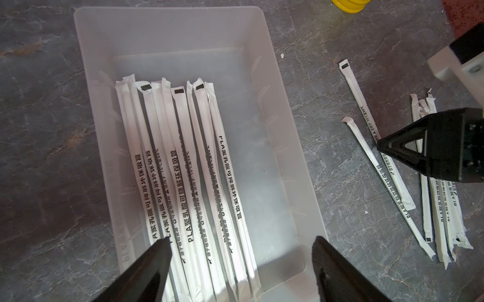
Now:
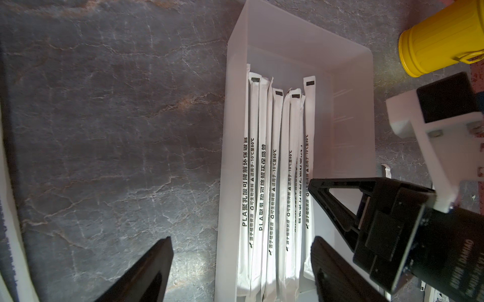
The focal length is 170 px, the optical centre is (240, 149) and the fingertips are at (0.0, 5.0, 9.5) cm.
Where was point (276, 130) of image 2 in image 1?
[184, 130]
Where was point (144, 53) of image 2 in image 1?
[15, 106]
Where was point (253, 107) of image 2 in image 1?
[151, 115]
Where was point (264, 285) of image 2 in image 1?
[211, 297]
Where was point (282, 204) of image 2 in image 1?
[212, 205]
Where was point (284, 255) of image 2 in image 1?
[229, 258]
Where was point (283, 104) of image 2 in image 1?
[187, 101]
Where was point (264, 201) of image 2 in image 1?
[188, 209]
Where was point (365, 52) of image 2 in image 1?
[255, 11]
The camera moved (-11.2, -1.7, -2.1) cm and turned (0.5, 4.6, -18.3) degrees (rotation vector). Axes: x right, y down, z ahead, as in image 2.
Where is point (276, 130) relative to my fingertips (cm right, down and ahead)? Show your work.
Same point in image 1: (184, 130)
Lens distortion: small
With the camera's turn undone = (184, 130) rotated by (-0.5, -4.6, 18.3) degrees = (178, 112)
Parallax in x = 178 - 276 = -98 px
Pixels from centre = 178 - 240 = -62 px
Depth = (focal length × move right - pixels from centre × move ahead) / parallax = (170 × (-11.2) - (-62) × (-2.1)) / (-98) = (-1904 - 130.2) / (-98) = -2034.2 / (-98) = 20.8 cm
Right of the camera = (x - centre x) × depth / focal length = (276 - 240) × 20.8 / 170 = 4.4 cm
Down from the camera = (y - centre y) × depth / focal length = (130 - 149) × 20.8 / 170 = -2.3 cm
Offset = (right, down, depth) - fingertips = (4.4, -2.3, 20.8) - (0.0, 5.0, 9.5) = (4.4, -7.3, 11.3) cm
If I closed now, would that point be between the fingertips? no
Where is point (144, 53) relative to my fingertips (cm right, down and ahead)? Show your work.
Same point in image 1: (15, 106)
Lens distortion: small
With the camera's turn undone = (15, 106) rotated by (-0.5, -4.6, 18.3) degrees = (3, 24)
Parallax in x = 3 - 144 = -141 px
Pixels from centre = 3 - 240 = -237 px
Depth = (focal length × move right - pixels from centre × move ahead) / parallax = (170 × (-11.2) - (-237) × (-2.1)) / (-141) = (-1904 - 497.7) / (-141) = -2401.7 / (-141) = 17.0 cm
Right of the camera ≈ -9.6 cm
Down from the camera ≈ -9.1 cm
Offset = (right, down, depth) - fingertips = (-9.6, -9.1, 17.0) - (0.0, 5.0, 9.5) = (-9.6, -14.1, 7.5) cm
If I closed now, would that point be between the fingertips? no
